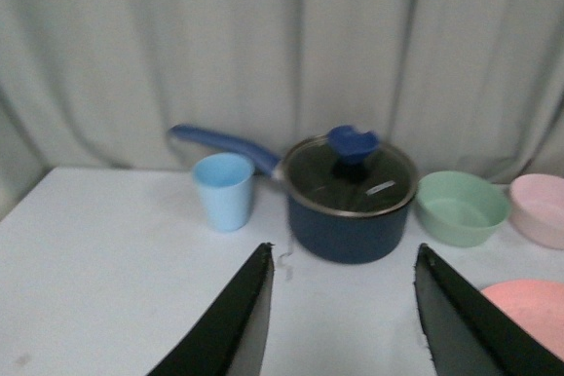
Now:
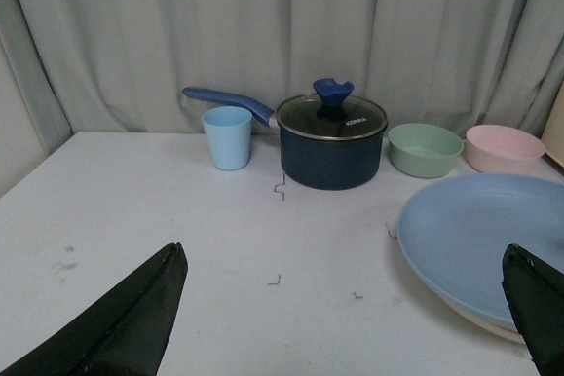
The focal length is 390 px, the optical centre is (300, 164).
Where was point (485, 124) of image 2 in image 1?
[534, 172]
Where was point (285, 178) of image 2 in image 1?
[293, 243]
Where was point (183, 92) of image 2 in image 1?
[172, 131]
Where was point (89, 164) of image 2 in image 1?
[60, 217]
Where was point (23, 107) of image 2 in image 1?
out of view
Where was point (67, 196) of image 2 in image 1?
[30, 267]
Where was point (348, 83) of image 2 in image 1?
[370, 134]
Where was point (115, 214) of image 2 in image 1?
[85, 299]
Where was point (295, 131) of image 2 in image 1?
[306, 202]
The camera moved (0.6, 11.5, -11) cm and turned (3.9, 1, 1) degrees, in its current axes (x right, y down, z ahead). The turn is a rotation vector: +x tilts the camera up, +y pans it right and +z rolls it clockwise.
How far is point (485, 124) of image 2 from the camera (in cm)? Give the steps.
Same point in image 1: (534, 172)
Lens distortion: small
With the camera's turn undone = (534, 172) rotated by (-3.9, -1, -1) degrees = (526, 194)
Parallax in y = 194 - 124 = 70 px
Pixels from centre = 194 - 164 = 30 px
Depth = (focal length * move down - pixels from centre * move ahead) / parallax = (390 * 11.5 - 30 * (-11)) / 70 = (4485 - (-330)) / 70 = 4815 / 70 = 68.8 cm
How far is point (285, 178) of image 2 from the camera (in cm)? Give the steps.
Same point in image 1: (293, 243)
Lens distortion: small
With the camera's turn undone = (293, 243) rotated by (-3.9, -1, -1) degrees = (288, 271)
Parallax in y = 271 - 178 = 93 px
Pixels from centre = 271 - 164 = 107 px
Depth = (focal length * move down - pixels from centre * move ahead) / parallax = (390 * 11.5 - 107 * (-11)) / 93 = (4485 - (-1177)) / 93 = 5662 / 93 = 60.9 cm
